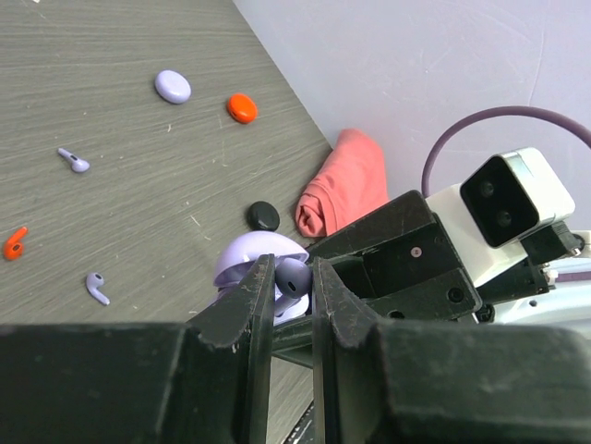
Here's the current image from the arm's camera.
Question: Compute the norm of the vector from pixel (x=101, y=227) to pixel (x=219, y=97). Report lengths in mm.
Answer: My estimate is 301 mm.

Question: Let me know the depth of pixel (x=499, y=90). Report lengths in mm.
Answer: Its depth is about 583 mm.

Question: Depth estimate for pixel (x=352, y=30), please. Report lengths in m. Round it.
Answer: Around 0.67 m.

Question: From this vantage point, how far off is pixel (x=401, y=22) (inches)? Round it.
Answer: Its depth is about 25 in.

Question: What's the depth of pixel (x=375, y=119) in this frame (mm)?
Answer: It's about 714 mm away.

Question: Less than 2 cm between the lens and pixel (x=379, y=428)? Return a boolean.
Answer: False

